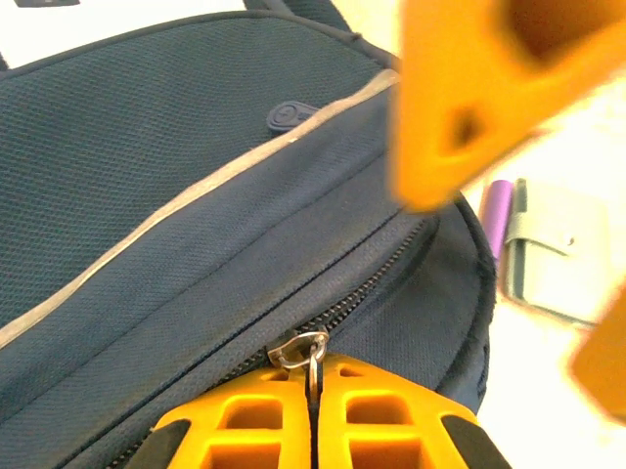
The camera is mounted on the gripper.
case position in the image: 553,255
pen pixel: 497,209
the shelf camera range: Can't see any shelf.
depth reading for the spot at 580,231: 11.9 inches.
